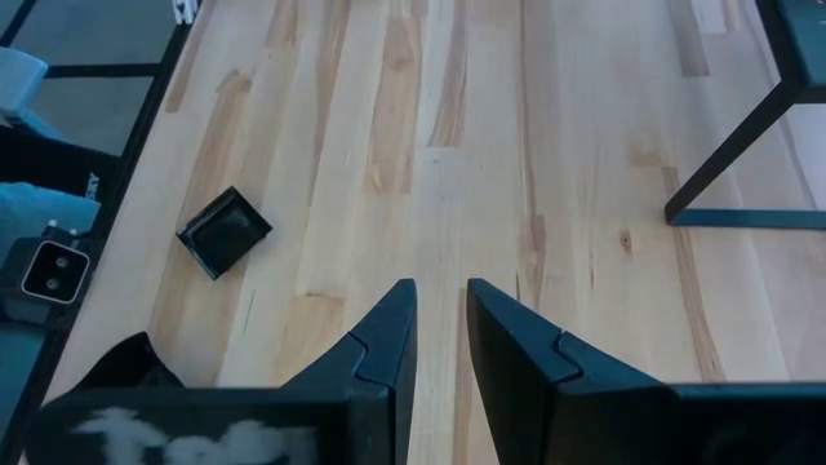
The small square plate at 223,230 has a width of 6.0 centimeters.
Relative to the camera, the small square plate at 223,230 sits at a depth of 35.6 centimeters.
